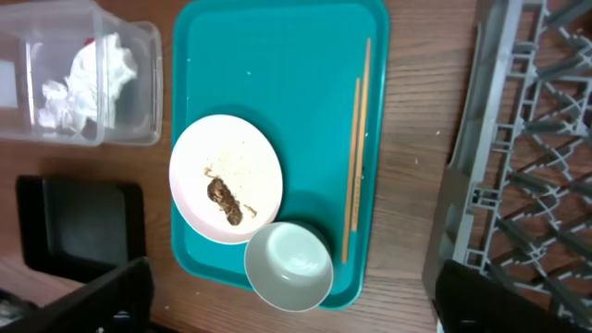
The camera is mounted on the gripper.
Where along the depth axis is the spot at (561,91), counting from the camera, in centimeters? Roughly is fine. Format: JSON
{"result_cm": 30}
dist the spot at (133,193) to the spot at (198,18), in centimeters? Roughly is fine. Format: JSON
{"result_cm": 29}
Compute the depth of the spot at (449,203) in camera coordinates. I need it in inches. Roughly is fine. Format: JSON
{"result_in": 12}
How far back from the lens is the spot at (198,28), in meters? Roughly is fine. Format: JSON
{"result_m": 0.43}
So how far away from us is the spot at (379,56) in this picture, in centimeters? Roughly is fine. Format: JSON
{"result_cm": 35}
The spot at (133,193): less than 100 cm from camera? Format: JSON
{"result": true}
